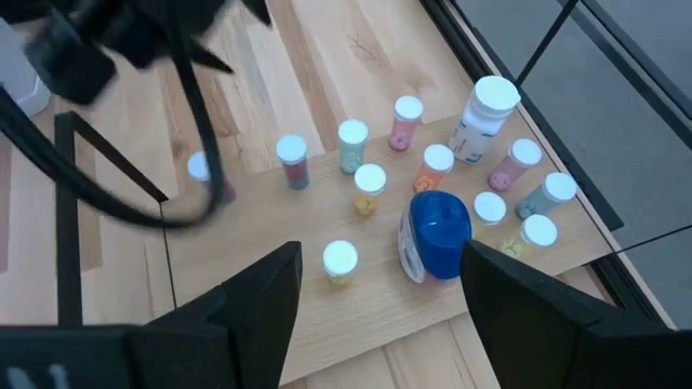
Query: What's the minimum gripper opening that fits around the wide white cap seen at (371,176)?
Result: 0.025 m.
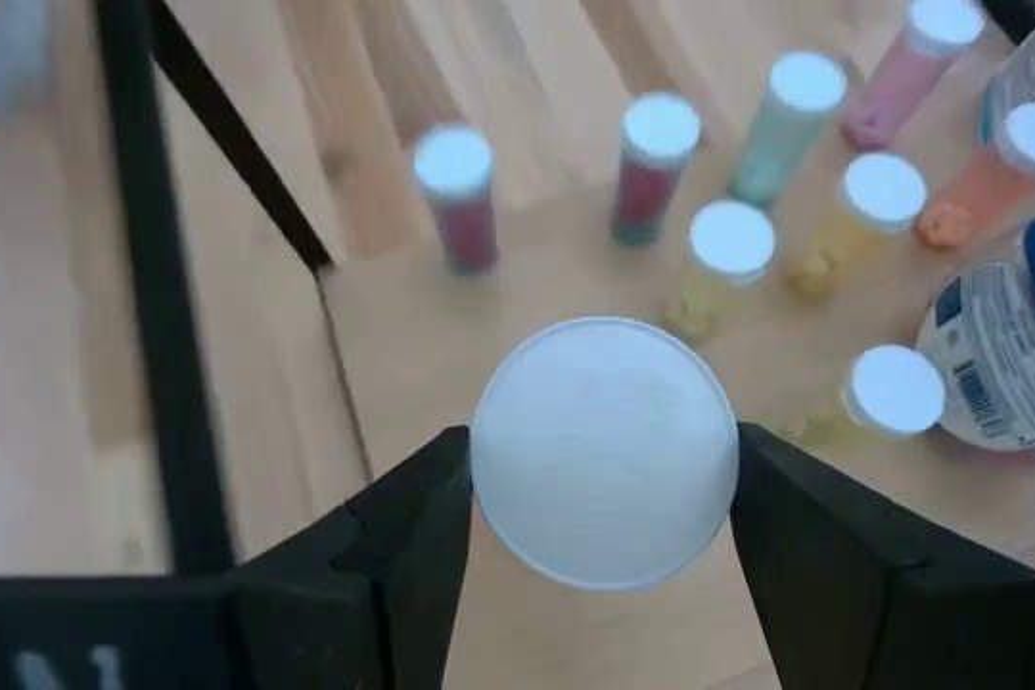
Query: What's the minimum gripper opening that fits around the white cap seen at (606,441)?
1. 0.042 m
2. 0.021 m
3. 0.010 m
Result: 1. 0.042 m
